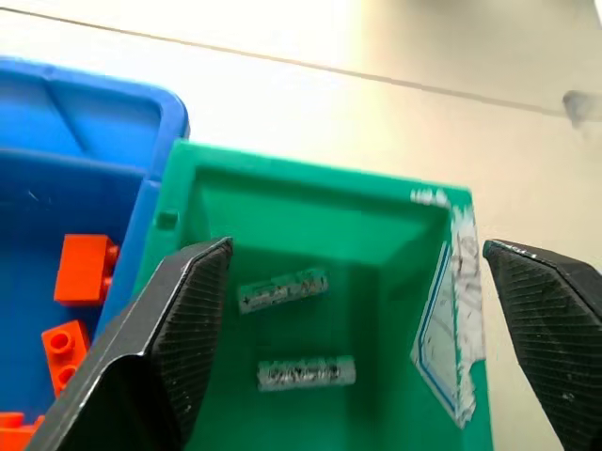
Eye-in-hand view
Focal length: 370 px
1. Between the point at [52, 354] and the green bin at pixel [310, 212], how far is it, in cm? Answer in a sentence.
The Euclidean distance from the green bin at pixel [310, 212] to the point at [52, 354] measures 12 centimetres.
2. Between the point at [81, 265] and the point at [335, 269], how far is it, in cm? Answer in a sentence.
The Euclidean distance from the point at [335, 269] to the point at [81, 265] measures 12 centimetres.
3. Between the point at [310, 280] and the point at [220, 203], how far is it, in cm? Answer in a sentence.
The Euclidean distance from the point at [220, 203] to the point at [310, 280] measures 7 centimetres.
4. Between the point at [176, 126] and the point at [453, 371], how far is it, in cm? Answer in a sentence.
The Euclidean distance from the point at [453, 371] to the point at [176, 126] measures 14 centimetres.
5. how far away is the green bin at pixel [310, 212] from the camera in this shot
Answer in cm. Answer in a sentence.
The green bin at pixel [310, 212] has a depth from the camera of 16 centimetres.
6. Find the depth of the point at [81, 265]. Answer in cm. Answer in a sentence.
The estimated depth of the point at [81, 265] from the camera is 17 centimetres.
